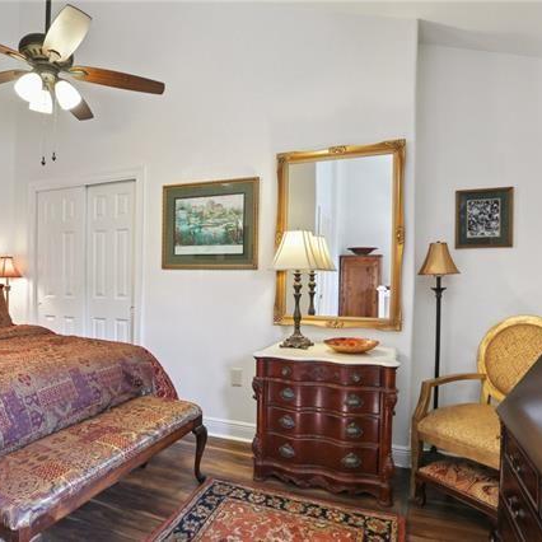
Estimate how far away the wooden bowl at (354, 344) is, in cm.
249.4
